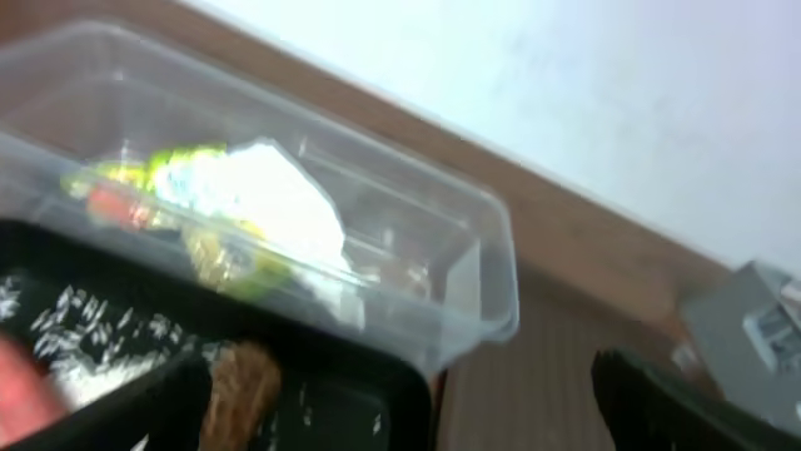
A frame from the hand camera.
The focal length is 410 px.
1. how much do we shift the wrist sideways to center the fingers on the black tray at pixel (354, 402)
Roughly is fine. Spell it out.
left by three centimetres
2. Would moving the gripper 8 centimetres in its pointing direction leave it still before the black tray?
yes
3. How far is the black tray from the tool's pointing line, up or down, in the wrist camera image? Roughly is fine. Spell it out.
down by fifteen centimetres
